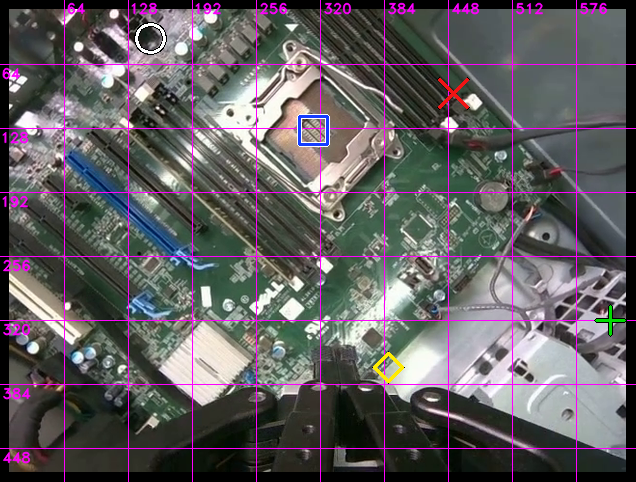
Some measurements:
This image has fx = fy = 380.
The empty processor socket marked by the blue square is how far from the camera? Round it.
10 in

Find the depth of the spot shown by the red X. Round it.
10 in

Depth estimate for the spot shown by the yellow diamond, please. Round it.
11 in

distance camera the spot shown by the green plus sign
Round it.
9 in

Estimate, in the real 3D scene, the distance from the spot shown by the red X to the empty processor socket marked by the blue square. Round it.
4 in

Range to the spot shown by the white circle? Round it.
9 in

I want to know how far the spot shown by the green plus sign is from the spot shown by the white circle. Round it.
13 in

